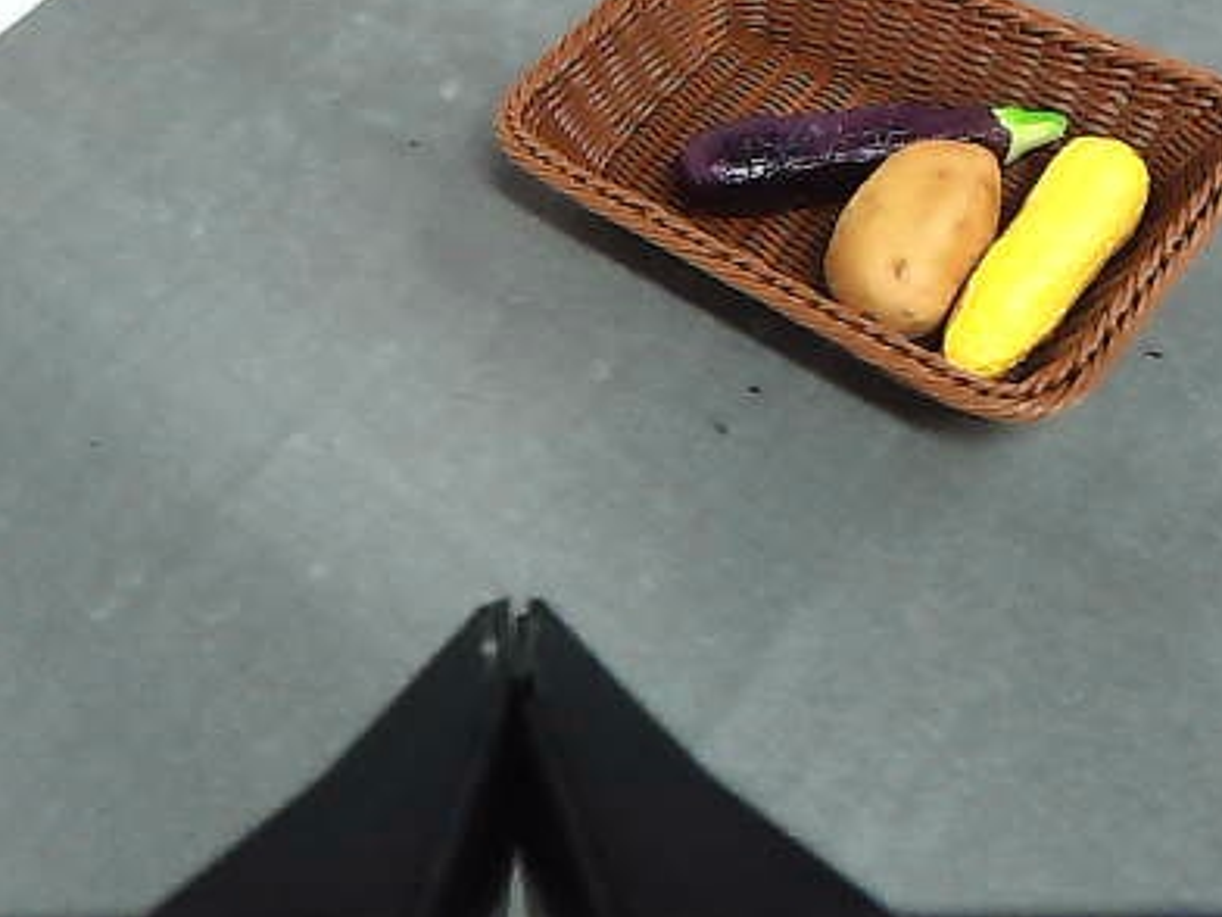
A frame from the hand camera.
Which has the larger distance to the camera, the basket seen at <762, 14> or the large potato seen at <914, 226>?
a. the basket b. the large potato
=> a
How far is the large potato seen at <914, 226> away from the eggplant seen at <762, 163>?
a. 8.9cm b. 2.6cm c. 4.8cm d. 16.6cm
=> a
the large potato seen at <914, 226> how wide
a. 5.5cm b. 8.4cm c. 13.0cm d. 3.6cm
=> a
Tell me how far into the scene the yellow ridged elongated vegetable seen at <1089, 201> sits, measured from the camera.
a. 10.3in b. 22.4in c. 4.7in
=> b
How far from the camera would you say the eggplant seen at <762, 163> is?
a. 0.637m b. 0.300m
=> a
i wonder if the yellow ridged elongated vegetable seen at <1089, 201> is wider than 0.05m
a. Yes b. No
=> b
